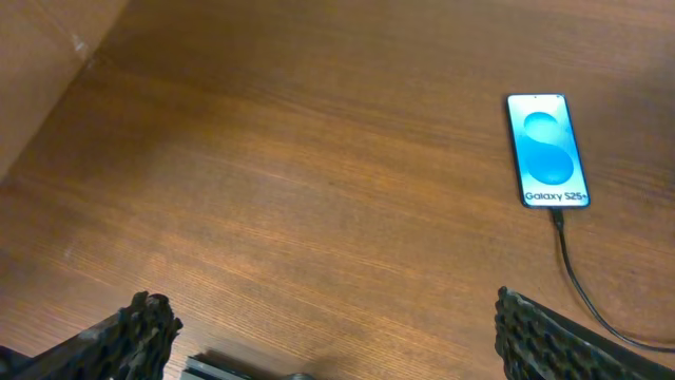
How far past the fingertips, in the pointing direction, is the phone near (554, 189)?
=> about 30 centimeters
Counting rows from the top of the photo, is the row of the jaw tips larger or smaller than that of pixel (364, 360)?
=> smaller
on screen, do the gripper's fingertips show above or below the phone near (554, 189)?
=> below
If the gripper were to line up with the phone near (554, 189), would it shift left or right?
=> right
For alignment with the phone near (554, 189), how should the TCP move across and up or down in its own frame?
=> right by 26 centimeters and down by 10 centimeters
